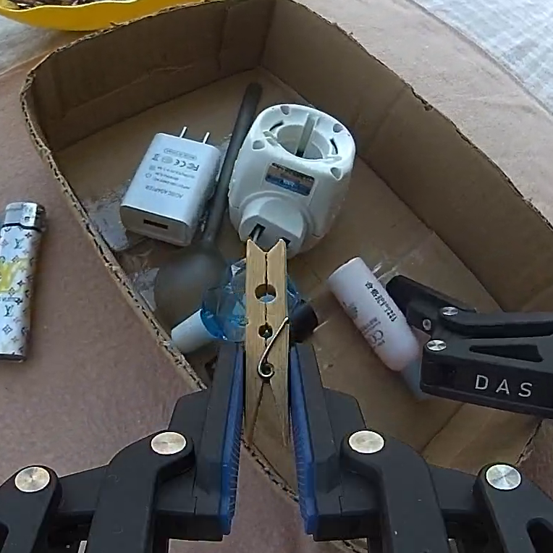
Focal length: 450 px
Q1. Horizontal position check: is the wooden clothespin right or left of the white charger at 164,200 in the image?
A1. right

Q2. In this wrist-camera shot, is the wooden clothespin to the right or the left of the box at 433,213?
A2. left

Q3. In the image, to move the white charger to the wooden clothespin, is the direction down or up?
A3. down

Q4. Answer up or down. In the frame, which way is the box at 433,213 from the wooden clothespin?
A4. up

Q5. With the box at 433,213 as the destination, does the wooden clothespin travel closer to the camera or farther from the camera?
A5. farther

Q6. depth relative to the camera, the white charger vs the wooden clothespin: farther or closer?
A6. farther

